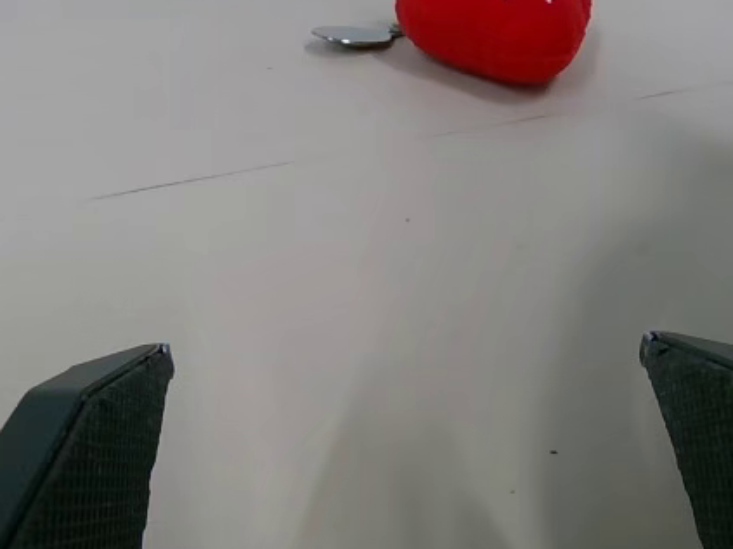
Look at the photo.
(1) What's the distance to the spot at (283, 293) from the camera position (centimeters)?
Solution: roughly 19.0 cm
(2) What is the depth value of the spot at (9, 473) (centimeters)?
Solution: roughly 6.3 cm
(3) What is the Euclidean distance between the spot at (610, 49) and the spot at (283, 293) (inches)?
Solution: roughly 9.9 in
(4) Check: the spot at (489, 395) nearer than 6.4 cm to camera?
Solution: nope
